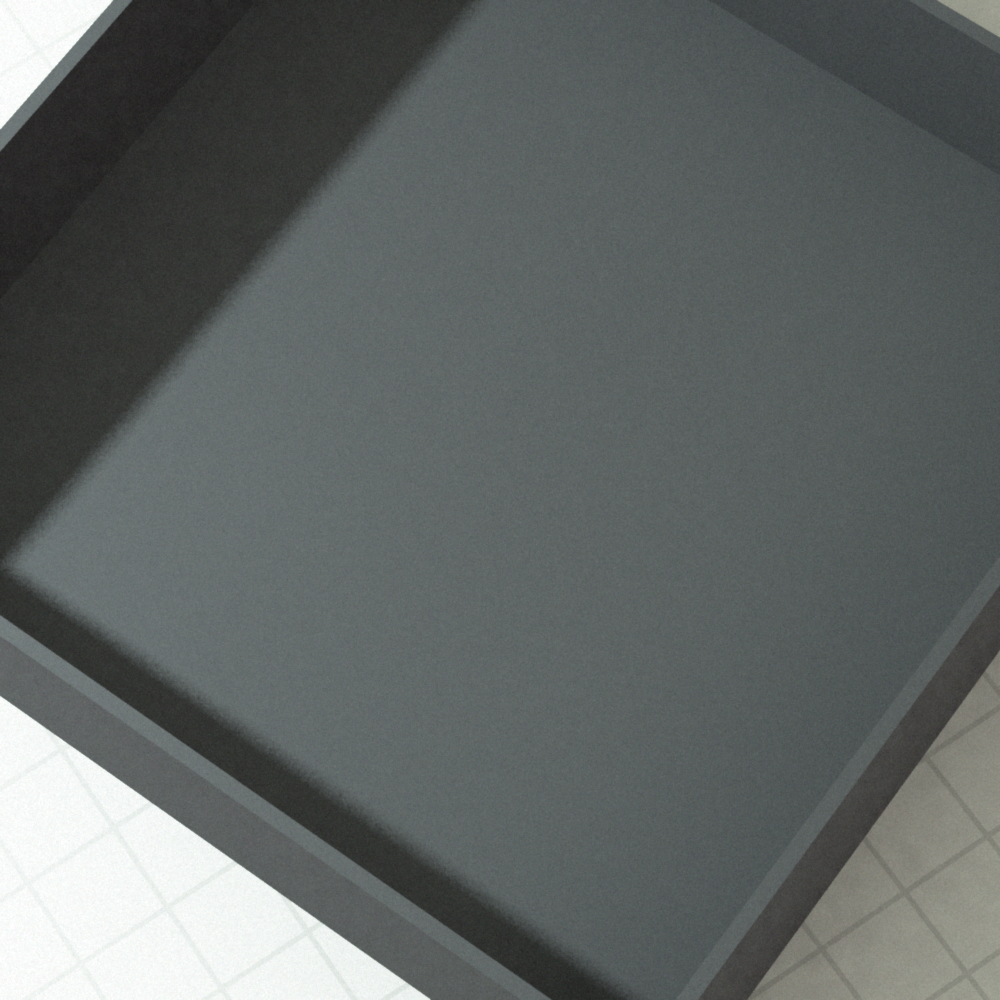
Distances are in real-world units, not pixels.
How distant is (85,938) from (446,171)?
0.178m

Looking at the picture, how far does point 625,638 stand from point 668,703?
0.016m

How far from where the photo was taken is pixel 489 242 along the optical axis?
0.773 m

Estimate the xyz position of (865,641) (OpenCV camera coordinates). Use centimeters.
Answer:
(7.2, 2.8, 73.4)

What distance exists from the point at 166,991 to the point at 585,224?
182 millimetres

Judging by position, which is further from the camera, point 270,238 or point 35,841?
point 270,238

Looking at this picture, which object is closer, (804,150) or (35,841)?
(35,841)

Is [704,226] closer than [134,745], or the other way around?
[134,745]

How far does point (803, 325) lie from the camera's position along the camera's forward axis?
0.762m

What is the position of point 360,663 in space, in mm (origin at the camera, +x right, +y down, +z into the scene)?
(-28, 32, 737)

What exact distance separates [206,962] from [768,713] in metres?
0.119

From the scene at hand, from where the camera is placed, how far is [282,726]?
732mm

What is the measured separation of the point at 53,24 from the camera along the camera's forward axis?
0.802 meters

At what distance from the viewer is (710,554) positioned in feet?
2.438

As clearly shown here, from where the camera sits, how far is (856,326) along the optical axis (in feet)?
2.499

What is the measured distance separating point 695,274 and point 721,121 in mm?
36

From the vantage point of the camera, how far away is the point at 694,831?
0.720 metres

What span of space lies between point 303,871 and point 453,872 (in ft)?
0.128

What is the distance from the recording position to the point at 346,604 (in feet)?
2.435

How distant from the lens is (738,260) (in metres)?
0.769

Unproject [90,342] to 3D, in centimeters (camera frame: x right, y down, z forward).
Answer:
(-8.4, -3.2, 76.8)
